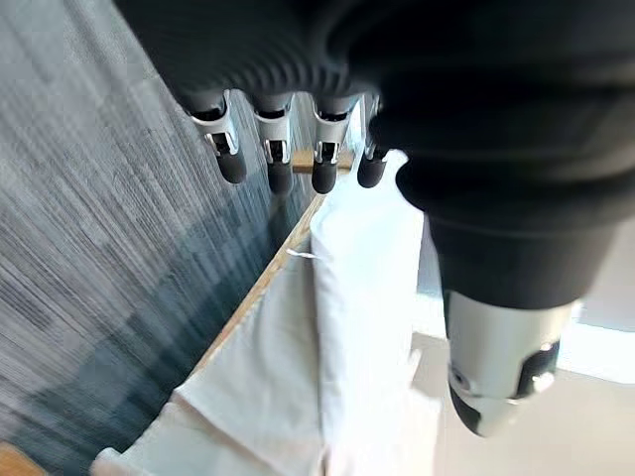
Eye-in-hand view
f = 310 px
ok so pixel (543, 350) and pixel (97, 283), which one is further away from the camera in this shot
pixel (97, 283)
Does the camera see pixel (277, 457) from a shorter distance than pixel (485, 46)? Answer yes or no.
No
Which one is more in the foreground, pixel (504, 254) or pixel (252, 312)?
pixel (504, 254)
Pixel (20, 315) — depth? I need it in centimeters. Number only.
51.6
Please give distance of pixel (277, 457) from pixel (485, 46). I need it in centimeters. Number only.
58.6
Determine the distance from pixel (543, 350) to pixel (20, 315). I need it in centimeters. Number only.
71.6
